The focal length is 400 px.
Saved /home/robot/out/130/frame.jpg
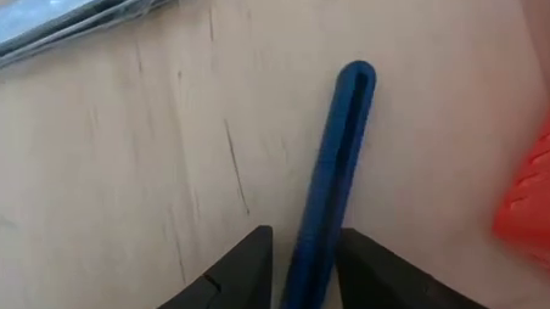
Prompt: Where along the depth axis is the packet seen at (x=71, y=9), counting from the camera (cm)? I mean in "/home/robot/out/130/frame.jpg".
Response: About 11.0 cm

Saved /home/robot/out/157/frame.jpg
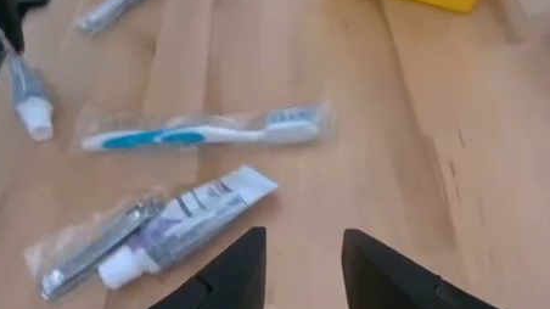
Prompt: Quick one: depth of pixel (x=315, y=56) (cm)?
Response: About 29.0 cm

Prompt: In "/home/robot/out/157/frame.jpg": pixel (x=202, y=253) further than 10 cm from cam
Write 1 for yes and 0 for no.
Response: 1

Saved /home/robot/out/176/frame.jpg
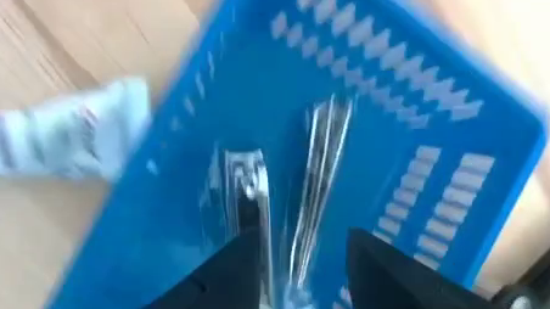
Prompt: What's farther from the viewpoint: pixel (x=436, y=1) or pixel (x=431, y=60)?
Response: Pixel (x=436, y=1)

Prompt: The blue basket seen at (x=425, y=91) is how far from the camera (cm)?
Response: About 14.6 cm

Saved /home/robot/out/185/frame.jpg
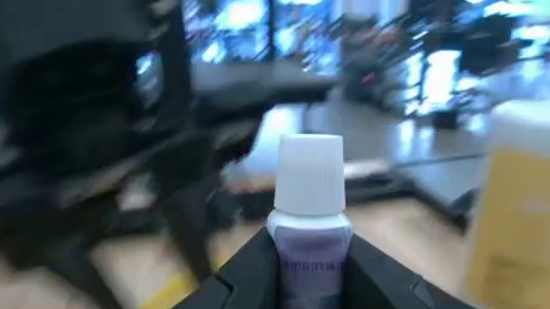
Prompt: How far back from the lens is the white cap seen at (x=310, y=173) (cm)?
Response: About 8.9 cm

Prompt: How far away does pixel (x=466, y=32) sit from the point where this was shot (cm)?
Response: About 417.9 cm

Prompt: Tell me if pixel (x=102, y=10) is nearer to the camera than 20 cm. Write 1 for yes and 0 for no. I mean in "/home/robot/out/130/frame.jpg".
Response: 1

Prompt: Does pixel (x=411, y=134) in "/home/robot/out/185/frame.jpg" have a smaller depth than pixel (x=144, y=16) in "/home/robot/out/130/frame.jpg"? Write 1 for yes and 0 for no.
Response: 0

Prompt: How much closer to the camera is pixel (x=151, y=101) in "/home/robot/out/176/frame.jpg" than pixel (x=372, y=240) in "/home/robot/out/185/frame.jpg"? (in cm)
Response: 40.0 cm

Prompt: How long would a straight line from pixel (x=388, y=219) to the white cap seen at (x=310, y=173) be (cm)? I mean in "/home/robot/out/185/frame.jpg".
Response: About 55.2 cm

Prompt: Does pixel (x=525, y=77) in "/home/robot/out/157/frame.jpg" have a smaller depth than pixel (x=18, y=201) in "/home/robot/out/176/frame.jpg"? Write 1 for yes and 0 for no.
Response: 0

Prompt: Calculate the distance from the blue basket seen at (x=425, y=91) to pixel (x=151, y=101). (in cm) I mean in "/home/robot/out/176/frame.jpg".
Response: About 10.2 cm

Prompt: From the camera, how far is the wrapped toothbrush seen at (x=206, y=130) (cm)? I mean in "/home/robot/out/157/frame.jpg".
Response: About 25.2 cm

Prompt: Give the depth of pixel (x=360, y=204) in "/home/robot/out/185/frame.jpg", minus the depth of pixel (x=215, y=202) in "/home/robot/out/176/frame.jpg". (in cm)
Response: 50.3 cm

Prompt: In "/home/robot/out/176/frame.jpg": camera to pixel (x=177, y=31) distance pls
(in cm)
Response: About 15.2 cm

